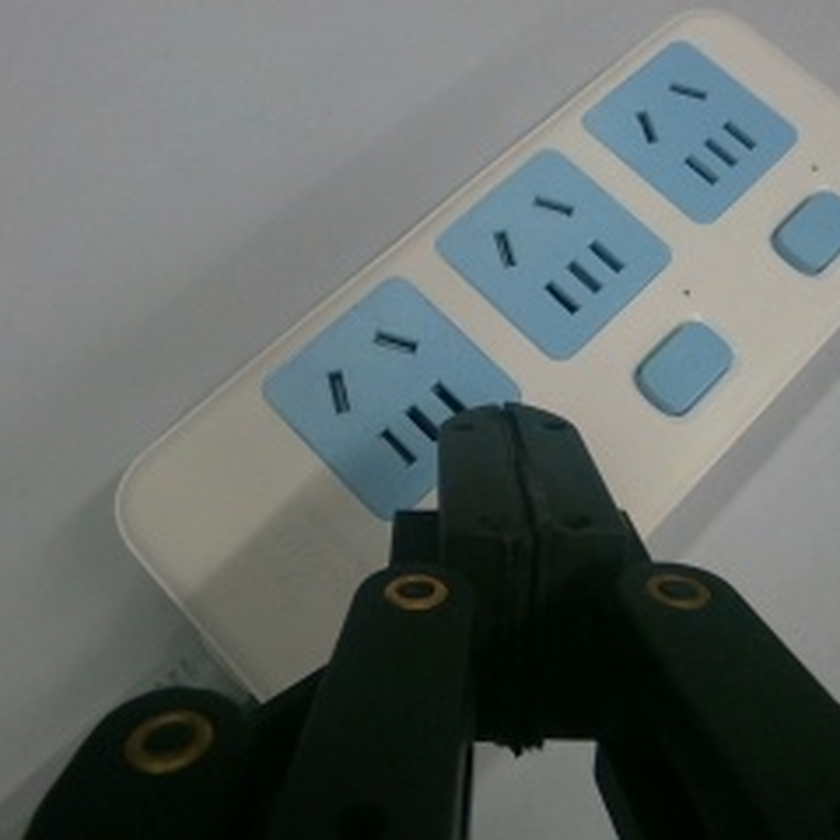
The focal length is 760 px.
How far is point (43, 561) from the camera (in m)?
0.156
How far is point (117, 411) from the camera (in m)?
0.166
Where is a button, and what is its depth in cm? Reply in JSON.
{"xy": [813, 236], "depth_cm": 14.9}
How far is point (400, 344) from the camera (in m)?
0.140
